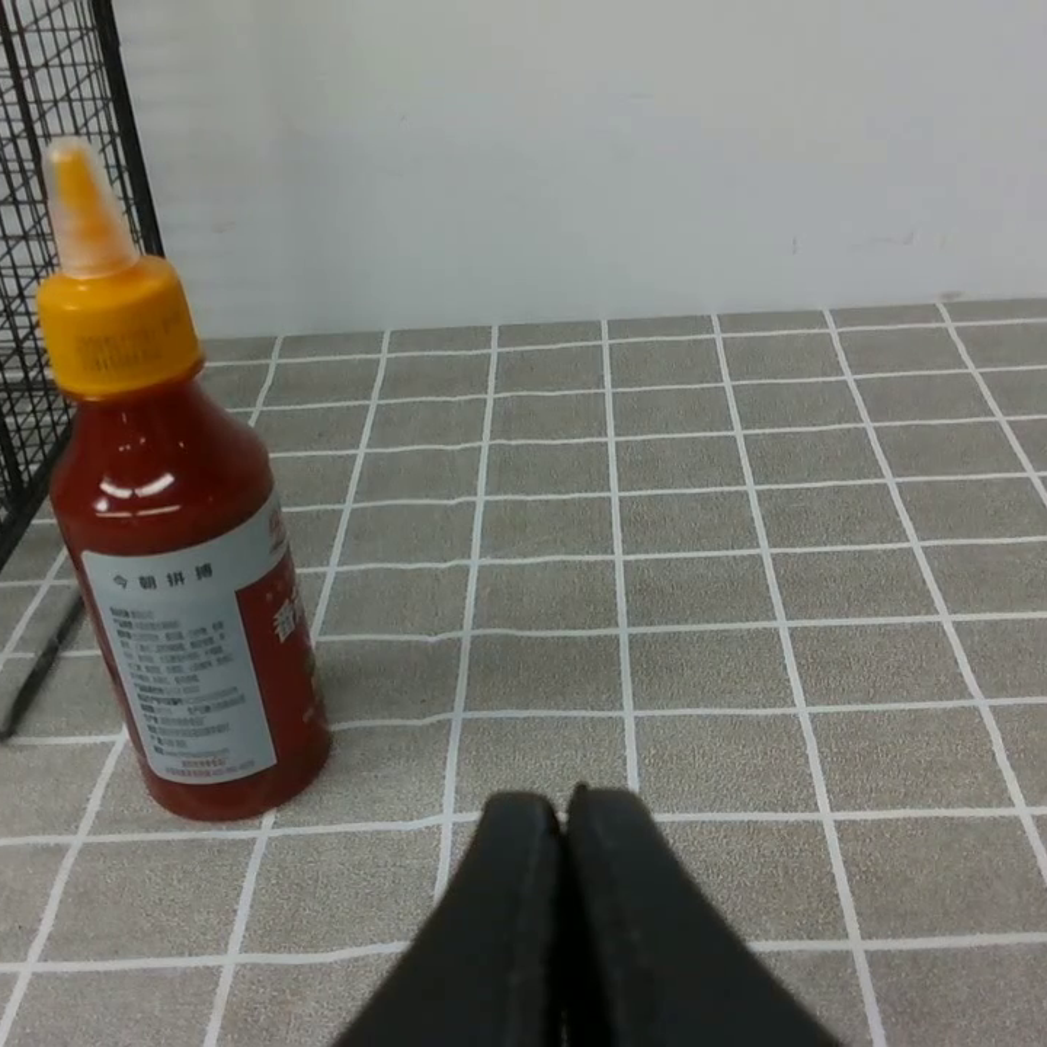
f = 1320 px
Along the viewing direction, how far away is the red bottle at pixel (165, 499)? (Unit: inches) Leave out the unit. 12.0
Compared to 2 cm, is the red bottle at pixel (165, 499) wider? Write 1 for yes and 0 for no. 1
